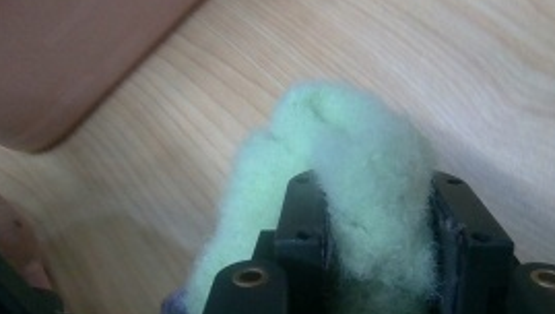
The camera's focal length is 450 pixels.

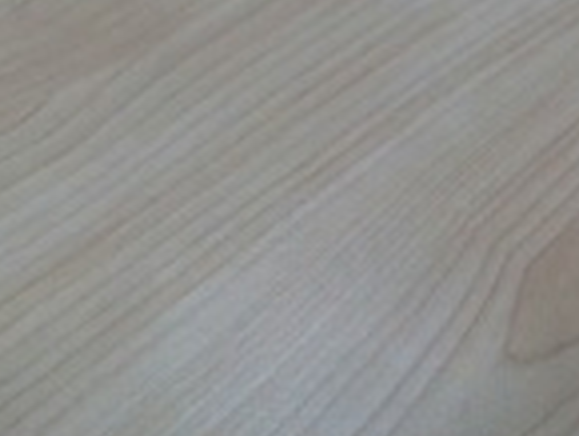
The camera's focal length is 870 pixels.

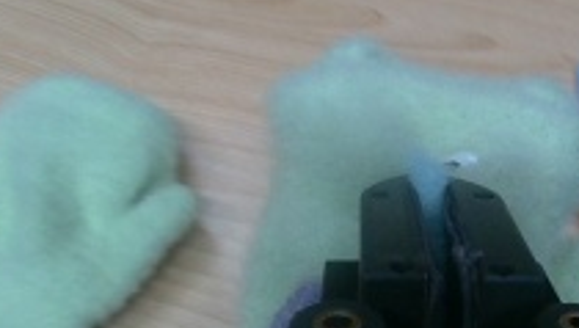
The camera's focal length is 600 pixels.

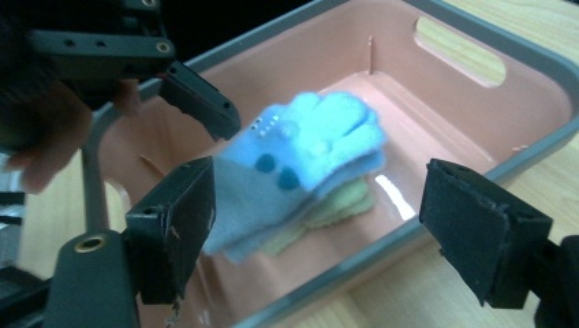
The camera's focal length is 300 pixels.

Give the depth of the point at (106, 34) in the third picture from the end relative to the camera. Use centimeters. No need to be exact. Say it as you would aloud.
twenty-four centimetres
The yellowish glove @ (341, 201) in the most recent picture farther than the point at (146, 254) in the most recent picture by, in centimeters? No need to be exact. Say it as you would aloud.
fourteen centimetres
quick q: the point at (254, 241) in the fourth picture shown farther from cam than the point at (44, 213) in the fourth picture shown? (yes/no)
no
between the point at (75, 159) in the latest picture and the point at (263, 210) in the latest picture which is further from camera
the point at (75, 159) in the latest picture
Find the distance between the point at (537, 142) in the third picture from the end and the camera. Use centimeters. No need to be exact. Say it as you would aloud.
twenty centimetres
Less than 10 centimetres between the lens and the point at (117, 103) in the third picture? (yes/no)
no
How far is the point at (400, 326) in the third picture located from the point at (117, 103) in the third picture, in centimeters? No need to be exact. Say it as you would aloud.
sixteen centimetres
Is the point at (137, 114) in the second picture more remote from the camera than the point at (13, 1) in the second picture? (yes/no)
no
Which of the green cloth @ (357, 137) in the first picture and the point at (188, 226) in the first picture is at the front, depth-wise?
the green cloth @ (357, 137) in the first picture
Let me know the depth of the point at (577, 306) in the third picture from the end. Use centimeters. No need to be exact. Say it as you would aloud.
seventeen centimetres
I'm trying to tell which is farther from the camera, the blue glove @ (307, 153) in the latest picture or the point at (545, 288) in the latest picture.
the blue glove @ (307, 153) in the latest picture
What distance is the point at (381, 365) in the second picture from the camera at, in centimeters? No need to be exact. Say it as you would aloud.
sixteen centimetres
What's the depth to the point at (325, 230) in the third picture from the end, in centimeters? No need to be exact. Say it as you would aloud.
eighteen centimetres
